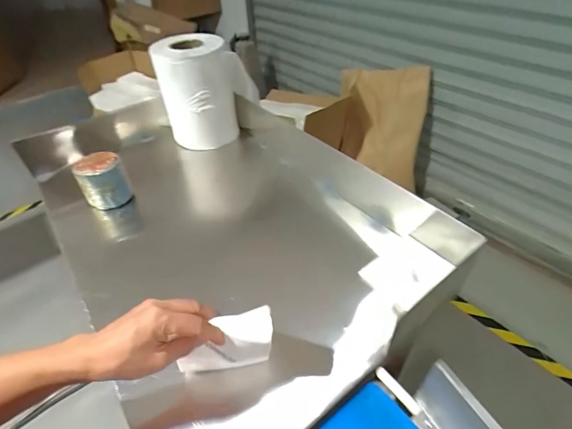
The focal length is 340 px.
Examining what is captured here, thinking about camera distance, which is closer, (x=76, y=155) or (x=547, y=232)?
(x=76, y=155)

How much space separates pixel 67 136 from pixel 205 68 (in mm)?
346

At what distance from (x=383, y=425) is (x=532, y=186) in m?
1.768

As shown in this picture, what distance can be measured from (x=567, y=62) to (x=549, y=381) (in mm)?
1344

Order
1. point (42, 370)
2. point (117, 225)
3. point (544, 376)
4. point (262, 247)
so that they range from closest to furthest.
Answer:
1. point (42, 370)
2. point (117, 225)
3. point (262, 247)
4. point (544, 376)

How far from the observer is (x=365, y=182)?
2.012 feet

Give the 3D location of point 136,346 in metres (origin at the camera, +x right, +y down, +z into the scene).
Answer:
(-0.140, 0.124, 0.320)

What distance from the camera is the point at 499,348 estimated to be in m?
1.399

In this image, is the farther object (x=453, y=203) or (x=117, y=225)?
(x=453, y=203)

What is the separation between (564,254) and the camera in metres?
1.665

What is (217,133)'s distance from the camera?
88.2cm

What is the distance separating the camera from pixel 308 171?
0.767 metres

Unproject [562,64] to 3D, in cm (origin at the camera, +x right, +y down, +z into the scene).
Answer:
(123.0, -67.0, 151.9)

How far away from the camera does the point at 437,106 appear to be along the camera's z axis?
1.691 m

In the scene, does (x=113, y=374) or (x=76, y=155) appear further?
(x=76, y=155)

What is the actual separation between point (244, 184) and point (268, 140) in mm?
144

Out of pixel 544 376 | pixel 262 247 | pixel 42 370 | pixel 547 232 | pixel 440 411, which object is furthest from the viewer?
pixel 547 232

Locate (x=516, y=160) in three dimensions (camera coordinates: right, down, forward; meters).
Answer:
(1.167, -0.275, 1.728)

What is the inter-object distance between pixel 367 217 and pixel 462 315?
112.7 centimetres

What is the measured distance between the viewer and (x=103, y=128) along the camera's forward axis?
868 millimetres

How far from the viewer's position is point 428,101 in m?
1.701

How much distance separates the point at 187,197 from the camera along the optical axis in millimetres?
997

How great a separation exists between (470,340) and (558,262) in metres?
0.702
